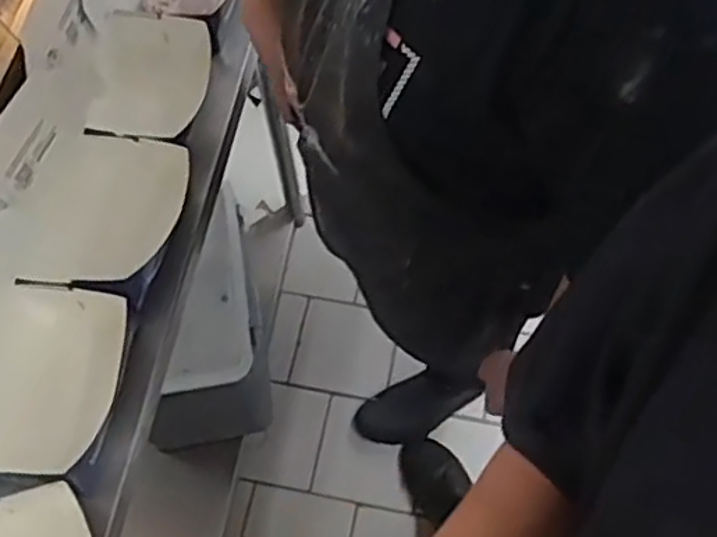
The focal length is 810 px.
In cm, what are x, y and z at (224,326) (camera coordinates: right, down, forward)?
(-24.2, 10.5, 147.4)

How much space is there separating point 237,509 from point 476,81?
1223 mm

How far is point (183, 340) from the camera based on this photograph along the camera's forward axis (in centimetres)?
142.9

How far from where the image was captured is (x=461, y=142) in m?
0.54

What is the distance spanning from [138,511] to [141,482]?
73 millimetres

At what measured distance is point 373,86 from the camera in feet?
1.77

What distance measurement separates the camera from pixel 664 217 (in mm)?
335

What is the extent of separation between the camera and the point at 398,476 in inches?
59.00

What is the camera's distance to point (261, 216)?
1.58m

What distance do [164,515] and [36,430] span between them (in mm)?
763

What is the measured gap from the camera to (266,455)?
152.8cm

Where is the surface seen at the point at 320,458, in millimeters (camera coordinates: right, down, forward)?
(-70, 353, 1519)

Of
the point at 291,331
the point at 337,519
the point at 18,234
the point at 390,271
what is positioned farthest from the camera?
the point at 291,331

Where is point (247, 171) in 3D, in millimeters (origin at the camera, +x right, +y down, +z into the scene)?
(-211, -183, 1535)

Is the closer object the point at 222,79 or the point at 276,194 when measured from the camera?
the point at 222,79

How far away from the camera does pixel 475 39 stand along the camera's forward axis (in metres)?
0.46

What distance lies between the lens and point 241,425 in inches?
53.23

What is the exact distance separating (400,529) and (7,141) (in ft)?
3.28

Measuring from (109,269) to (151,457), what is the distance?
0.70 metres

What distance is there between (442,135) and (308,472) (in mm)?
1079

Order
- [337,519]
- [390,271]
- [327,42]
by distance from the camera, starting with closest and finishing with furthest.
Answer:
[327,42] < [390,271] < [337,519]

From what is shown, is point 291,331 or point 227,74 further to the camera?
point 291,331

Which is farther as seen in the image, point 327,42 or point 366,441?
point 366,441
